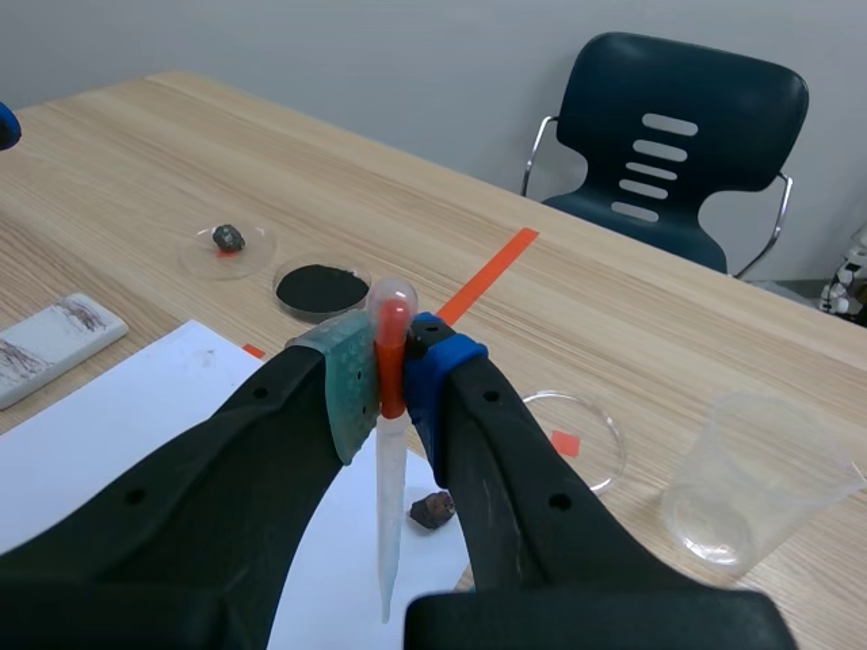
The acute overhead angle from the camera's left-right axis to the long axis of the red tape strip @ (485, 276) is 58°.
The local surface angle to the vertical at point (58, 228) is 90°.
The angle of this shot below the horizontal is 43°.
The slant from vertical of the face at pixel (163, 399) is 90°.
